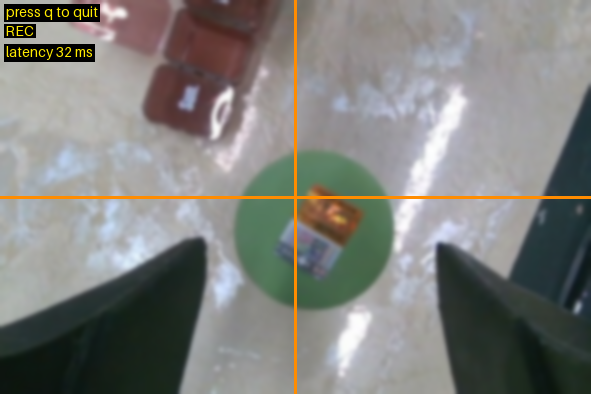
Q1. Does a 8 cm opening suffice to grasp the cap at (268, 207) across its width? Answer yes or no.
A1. yes

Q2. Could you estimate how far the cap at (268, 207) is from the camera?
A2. 14 cm

